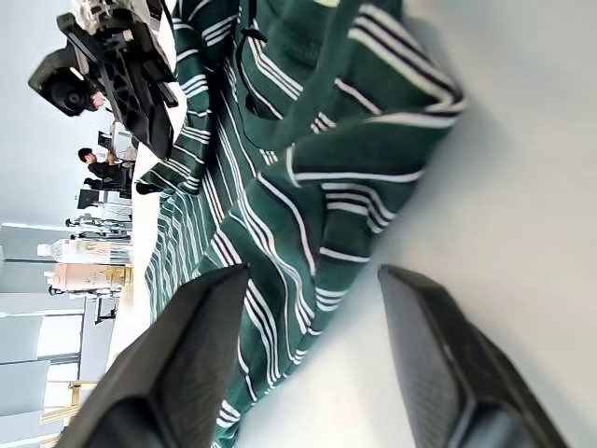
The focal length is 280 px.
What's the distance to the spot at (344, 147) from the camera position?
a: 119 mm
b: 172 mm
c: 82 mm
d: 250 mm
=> c
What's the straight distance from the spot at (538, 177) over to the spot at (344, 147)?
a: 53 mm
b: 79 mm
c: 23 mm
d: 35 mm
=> a
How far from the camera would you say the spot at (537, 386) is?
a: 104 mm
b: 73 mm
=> b
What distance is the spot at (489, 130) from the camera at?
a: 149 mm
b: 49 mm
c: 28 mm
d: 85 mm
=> d
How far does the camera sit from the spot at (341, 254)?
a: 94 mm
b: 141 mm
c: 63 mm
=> a
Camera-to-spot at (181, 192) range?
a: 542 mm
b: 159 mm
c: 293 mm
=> c
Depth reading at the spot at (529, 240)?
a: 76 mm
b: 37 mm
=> a
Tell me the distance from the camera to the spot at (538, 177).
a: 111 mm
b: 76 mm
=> b
